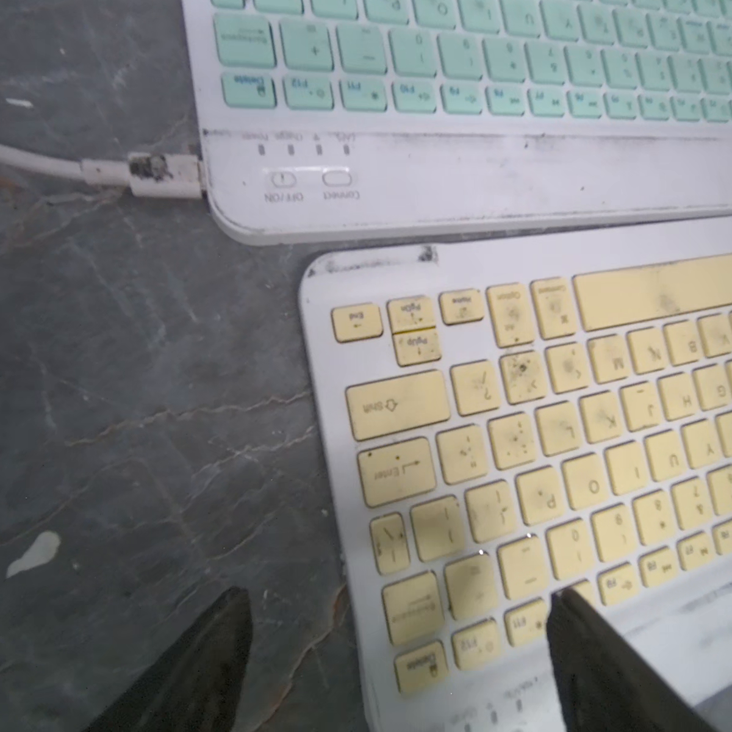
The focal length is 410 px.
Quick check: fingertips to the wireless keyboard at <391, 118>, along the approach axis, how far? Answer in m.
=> about 0.085 m
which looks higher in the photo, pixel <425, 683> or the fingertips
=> the fingertips
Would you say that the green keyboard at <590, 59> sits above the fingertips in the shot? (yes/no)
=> yes
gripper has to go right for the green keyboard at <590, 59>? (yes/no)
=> yes
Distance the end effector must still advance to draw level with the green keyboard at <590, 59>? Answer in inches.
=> about 4.9 in
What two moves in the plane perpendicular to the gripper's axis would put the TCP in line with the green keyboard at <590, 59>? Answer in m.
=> right 0.071 m and up 0.116 m
